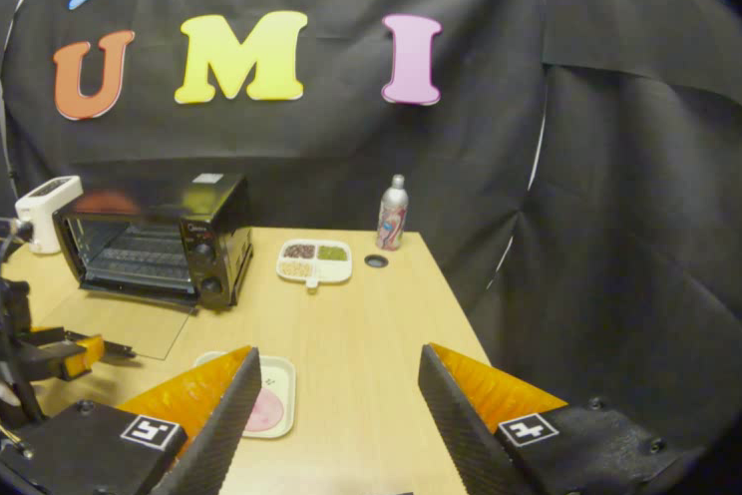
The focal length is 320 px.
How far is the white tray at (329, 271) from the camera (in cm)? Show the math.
True span ≈ 15.9 cm
Opposite edges: (276, 262), (352, 267)
Apparent span = √((352 − 276)² + (267 − 262)²) = 76 px
Distance = focal length × true span ÷ apparent span = 320 × 15.9 ÷ 76 = 66.9 cm
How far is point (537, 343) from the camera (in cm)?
75.0
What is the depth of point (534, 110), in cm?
75.4
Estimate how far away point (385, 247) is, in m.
0.757
